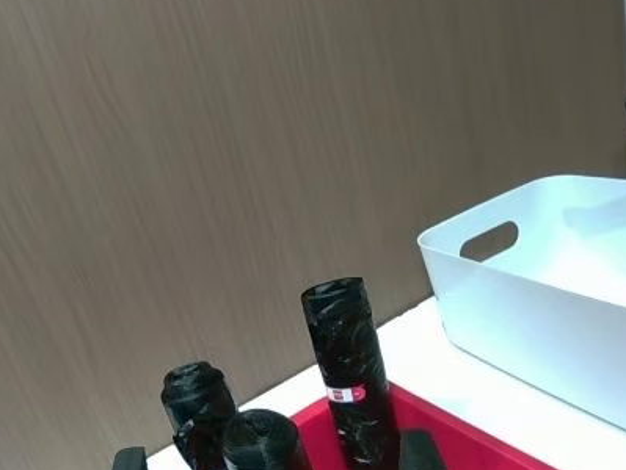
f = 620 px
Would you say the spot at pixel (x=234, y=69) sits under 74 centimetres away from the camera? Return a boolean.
true
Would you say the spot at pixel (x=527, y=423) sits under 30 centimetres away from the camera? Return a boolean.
false
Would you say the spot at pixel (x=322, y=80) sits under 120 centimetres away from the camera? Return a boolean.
true
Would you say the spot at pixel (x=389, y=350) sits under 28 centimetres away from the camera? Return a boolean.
false
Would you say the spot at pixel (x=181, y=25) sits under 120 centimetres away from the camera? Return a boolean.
true
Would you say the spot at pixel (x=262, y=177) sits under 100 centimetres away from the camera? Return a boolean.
true
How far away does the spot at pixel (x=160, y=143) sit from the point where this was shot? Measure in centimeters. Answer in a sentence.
The depth is 54.2 centimetres.
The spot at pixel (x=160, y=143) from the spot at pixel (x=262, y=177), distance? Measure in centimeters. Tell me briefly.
About 10.8 centimetres.
